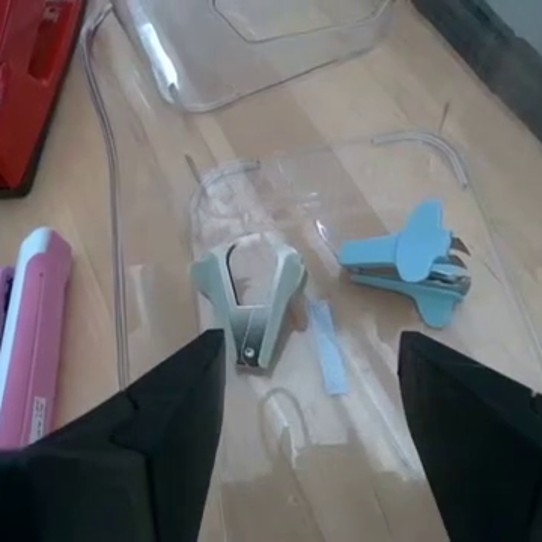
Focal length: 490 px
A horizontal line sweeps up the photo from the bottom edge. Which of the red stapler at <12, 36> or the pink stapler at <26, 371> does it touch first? The pink stapler
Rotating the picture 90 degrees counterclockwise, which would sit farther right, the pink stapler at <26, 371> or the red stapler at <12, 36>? The pink stapler
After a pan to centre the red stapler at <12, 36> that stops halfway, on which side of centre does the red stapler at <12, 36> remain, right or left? Left
